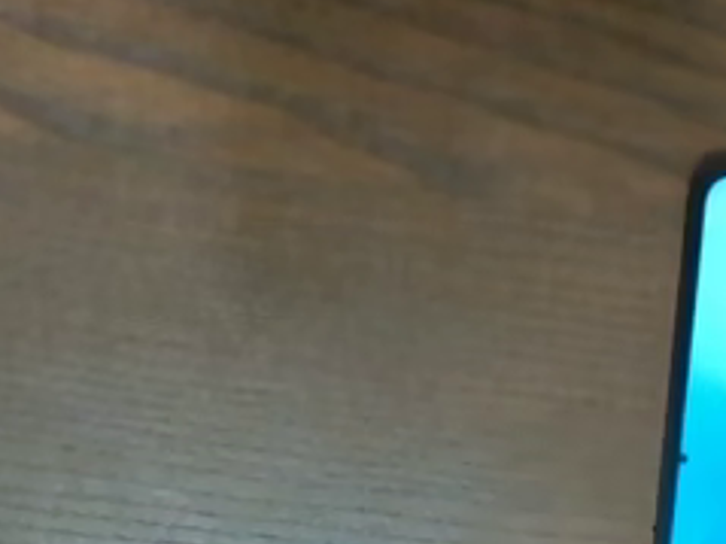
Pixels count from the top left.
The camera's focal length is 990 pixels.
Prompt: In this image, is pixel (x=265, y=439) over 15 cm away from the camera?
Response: Yes

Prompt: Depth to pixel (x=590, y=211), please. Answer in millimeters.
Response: Approximately 248 mm

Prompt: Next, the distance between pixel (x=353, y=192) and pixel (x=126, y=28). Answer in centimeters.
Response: Approximately 6.4 cm

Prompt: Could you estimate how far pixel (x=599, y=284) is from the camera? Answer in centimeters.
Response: Approximately 24.7 cm

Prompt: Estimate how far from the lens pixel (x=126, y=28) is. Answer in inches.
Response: Approximately 9.5 in

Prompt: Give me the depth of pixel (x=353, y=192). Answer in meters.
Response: Approximately 0.245 m

